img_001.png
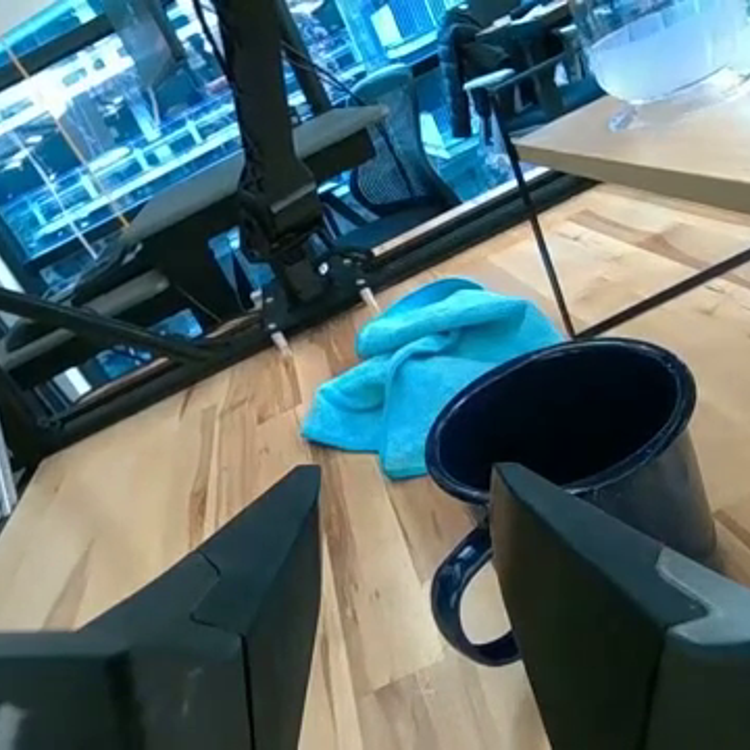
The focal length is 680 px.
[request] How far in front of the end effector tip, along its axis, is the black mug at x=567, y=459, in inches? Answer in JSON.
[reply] {"estimate_in": 7.2}
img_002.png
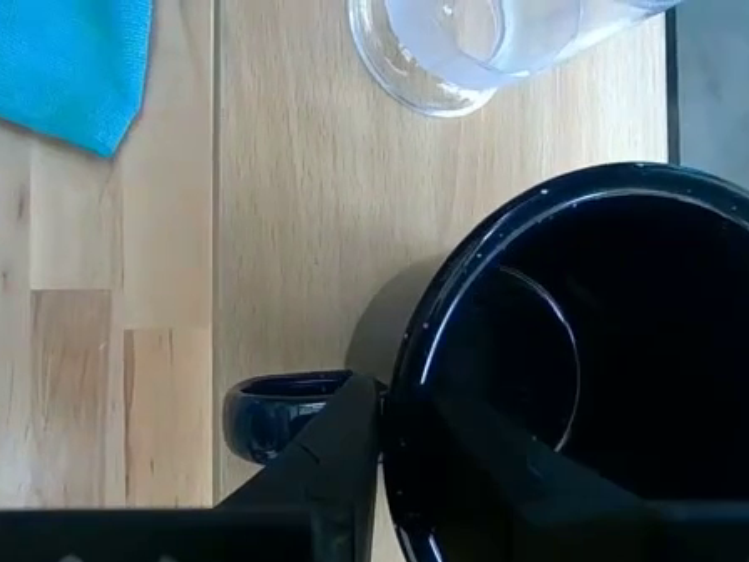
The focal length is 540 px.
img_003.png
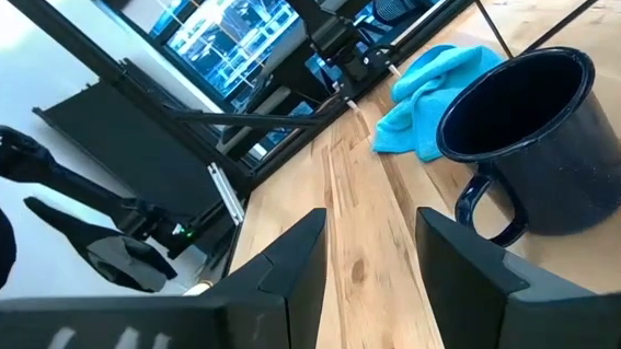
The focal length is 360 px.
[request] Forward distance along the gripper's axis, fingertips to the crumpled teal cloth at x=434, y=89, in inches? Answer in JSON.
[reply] {"estimate_in": 15.1}
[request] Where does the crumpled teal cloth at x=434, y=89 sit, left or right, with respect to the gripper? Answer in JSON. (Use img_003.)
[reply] {"estimate": "right"}
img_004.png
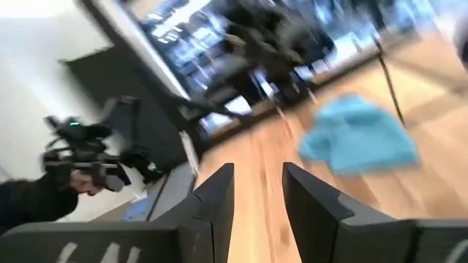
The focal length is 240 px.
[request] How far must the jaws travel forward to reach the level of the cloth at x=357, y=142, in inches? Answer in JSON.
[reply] {"estimate_in": 12.5}
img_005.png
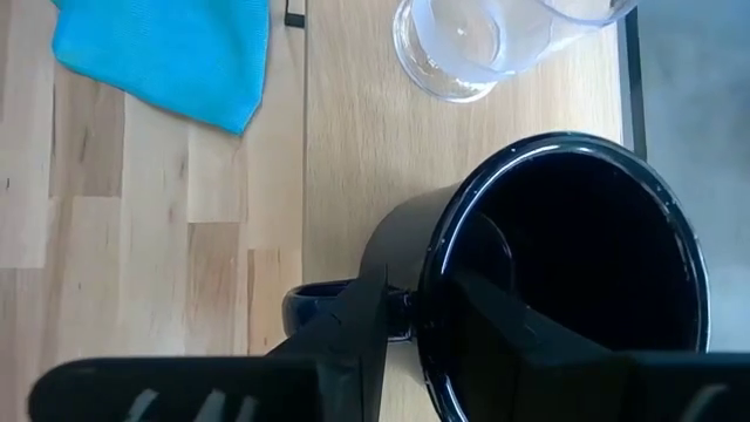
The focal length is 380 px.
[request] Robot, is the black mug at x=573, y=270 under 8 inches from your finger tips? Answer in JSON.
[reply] {"estimate": true}
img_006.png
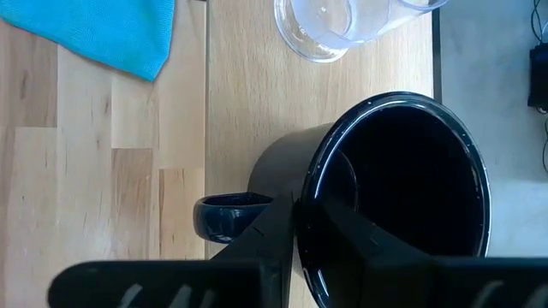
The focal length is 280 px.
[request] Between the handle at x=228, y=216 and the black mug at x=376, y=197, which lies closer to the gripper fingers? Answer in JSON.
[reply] {"estimate": "handle"}
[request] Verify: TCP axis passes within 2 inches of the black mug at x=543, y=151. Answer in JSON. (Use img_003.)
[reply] {"estimate": false}
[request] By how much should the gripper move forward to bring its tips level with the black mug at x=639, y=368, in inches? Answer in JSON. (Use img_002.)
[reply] {"estimate_in": 1.3}
